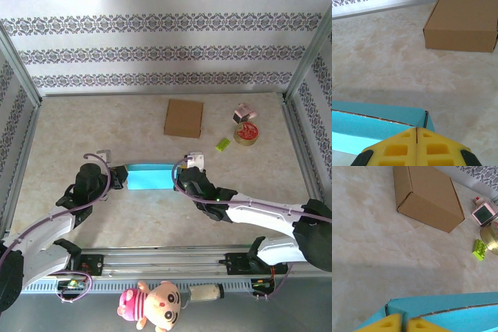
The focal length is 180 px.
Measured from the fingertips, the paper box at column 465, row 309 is five centimetres away.
